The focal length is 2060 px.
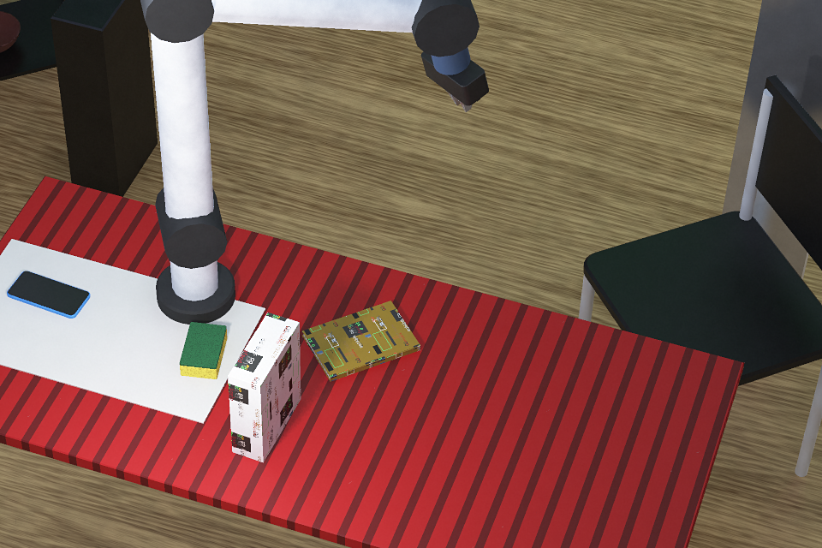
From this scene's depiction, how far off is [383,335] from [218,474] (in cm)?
42.0

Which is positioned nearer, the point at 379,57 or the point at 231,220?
the point at 231,220

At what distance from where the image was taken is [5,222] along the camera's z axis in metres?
5.114

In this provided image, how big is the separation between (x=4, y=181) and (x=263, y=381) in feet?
6.692

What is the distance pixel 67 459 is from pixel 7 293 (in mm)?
395

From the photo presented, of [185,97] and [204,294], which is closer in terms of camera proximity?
[185,97]

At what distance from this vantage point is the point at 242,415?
3.447m

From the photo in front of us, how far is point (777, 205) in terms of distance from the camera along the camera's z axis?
438.4 cm

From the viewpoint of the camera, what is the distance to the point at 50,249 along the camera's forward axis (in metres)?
3.854

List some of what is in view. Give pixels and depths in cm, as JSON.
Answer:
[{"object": "sponge", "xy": [203, 350], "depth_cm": 364.3}, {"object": "phone", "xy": [48, 294], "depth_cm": 376.2}]

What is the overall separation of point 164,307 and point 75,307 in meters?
0.165

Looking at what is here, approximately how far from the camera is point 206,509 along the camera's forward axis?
451.1 cm

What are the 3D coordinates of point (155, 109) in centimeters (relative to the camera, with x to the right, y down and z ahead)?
(-67.3, -43.4, 542.1)

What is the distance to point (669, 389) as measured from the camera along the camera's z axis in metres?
3.656

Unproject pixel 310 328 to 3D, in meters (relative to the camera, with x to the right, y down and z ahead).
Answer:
(-0.182, 0.098, 3.719)

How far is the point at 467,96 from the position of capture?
137.22 inches

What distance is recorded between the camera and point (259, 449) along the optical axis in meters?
3.494

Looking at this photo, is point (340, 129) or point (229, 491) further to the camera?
point (340, 129)
